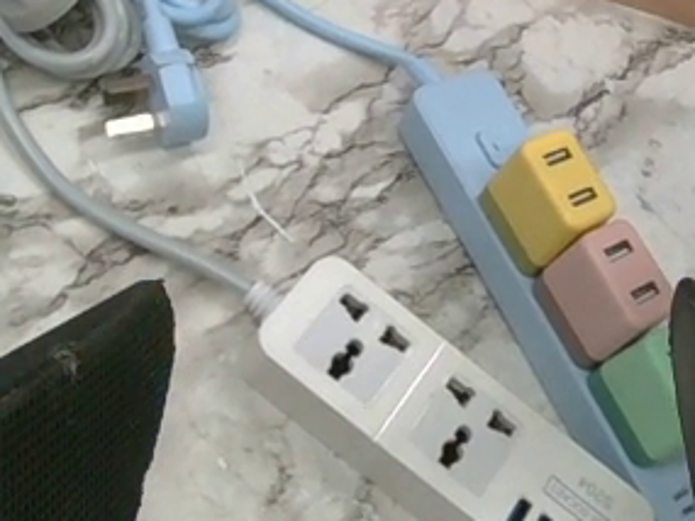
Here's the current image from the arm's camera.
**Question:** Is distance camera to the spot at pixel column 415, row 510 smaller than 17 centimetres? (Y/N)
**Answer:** N

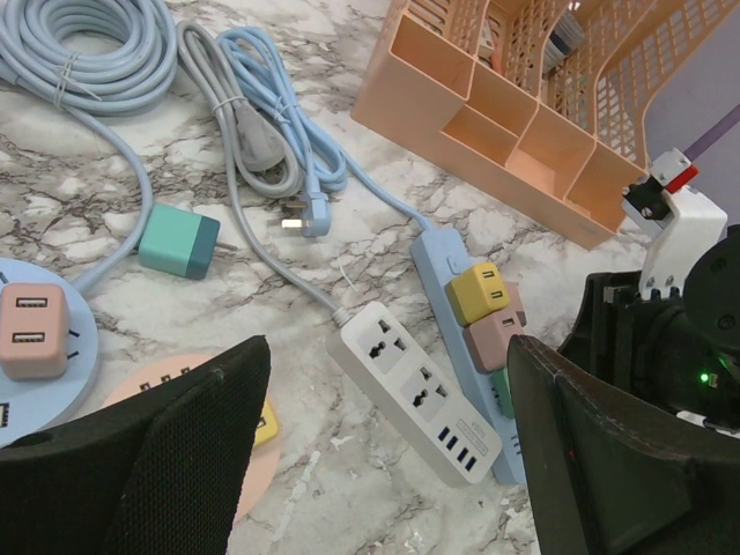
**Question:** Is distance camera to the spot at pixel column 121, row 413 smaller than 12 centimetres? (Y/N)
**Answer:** Y

